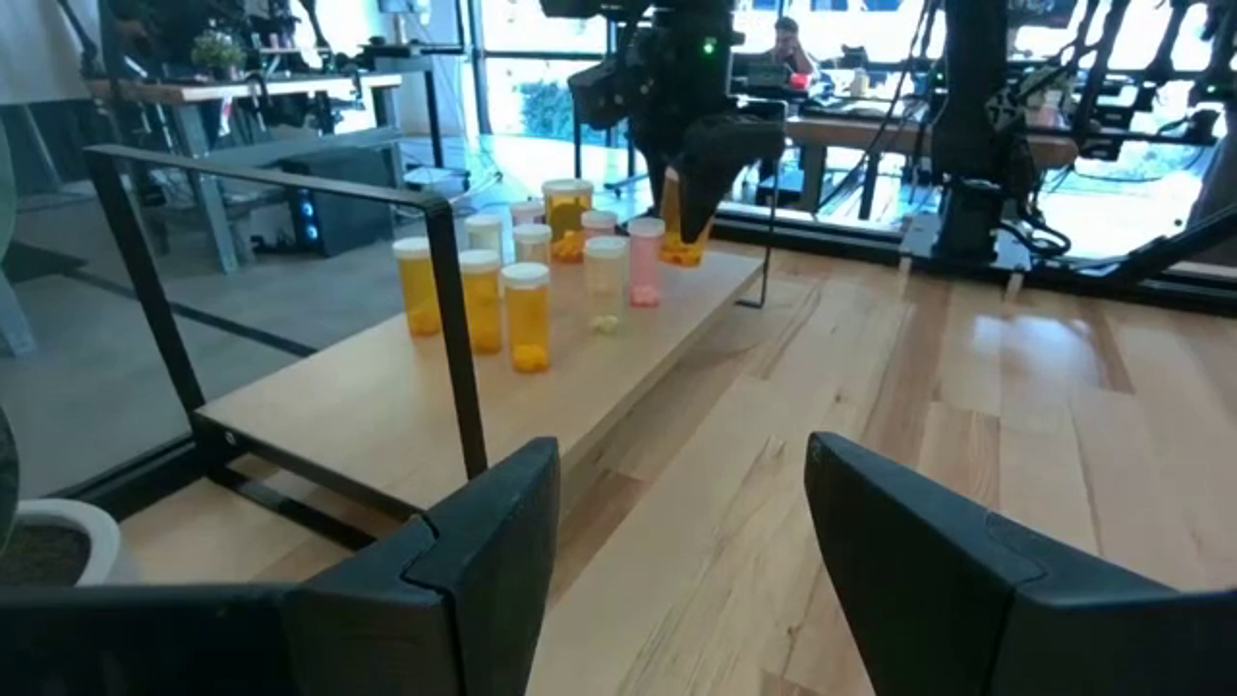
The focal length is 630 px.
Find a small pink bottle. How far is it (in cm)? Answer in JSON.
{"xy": [646, 229], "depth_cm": 44.7}
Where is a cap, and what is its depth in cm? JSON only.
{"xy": [526, 277], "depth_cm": 36.7}
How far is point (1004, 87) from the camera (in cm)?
57.2
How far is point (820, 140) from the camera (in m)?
1.768
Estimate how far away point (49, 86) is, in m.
3.391
